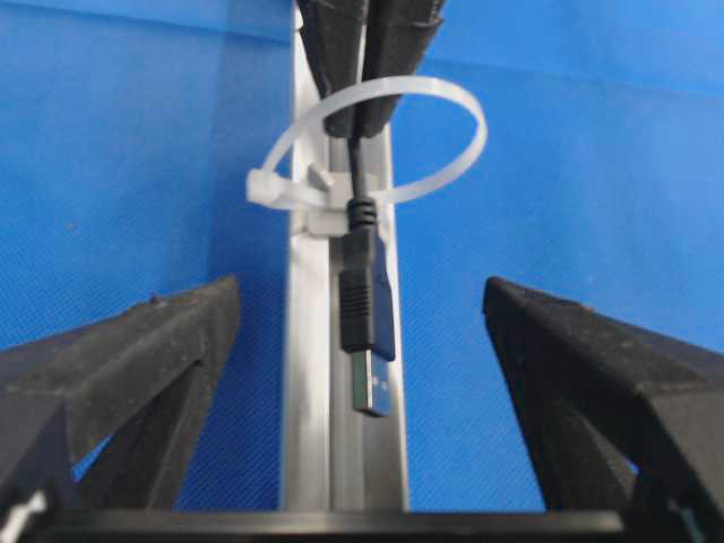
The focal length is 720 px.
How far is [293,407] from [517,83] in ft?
0.53

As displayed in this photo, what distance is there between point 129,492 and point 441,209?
15.2cm

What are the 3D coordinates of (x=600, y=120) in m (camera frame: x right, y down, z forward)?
(0.094, -0.055, 0.269)

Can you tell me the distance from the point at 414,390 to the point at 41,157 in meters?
0.14

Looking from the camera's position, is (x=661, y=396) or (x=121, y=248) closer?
(x=661, y=396)

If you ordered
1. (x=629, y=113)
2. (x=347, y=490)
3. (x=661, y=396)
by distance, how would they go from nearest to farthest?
(x=661, y=396), (x=347, y=490), (x=629, y=113)

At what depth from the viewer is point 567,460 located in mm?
118

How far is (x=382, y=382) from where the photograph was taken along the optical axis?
147 mm

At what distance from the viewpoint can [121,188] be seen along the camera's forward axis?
224 millimetres

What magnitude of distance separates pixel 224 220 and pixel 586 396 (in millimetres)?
147

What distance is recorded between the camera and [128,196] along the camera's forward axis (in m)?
0.22

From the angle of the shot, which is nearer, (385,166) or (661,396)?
(661,396)

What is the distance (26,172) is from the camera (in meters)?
0.22

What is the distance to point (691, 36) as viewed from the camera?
0.30m

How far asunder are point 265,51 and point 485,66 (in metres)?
0.08

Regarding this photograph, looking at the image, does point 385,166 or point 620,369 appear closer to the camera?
point 620,369

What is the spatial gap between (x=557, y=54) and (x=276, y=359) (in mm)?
169

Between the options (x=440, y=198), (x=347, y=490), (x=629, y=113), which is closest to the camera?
(x=347, y=490)

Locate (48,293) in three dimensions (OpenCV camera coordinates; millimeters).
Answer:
(-85, 8, 204)

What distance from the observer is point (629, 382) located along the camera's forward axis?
87 mm

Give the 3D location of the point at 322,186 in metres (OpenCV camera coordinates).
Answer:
(-0.007, -0.022, 0.192)

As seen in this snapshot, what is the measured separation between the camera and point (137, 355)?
0.328ft

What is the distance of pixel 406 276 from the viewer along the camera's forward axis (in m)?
0.22
